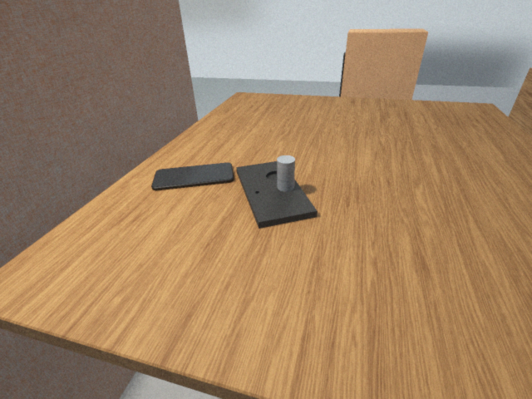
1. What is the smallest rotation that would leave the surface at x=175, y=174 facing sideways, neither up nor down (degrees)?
90
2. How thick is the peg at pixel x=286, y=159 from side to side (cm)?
3.1
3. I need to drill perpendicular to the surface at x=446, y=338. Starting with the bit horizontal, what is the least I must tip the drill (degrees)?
90
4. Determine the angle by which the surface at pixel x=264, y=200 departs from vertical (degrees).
90
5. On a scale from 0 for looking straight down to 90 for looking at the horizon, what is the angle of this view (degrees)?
56
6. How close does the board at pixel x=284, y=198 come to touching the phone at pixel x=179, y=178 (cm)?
0.8
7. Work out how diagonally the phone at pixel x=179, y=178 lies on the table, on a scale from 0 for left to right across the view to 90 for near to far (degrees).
9
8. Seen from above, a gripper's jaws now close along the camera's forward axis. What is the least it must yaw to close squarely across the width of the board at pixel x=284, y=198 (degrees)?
75
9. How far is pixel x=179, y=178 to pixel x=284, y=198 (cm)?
22.1
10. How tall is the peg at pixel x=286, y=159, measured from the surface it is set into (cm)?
5.6
